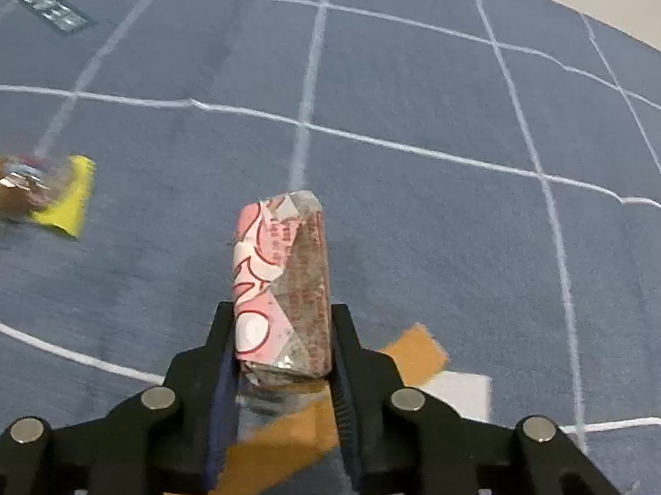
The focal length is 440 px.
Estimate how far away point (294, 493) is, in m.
0.112
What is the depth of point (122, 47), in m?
0.237
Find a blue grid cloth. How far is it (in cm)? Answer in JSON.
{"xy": [515, 187], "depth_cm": 19.0}
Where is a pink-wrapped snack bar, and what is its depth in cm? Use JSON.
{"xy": [282, 325], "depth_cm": 9.9}
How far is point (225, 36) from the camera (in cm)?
24.7
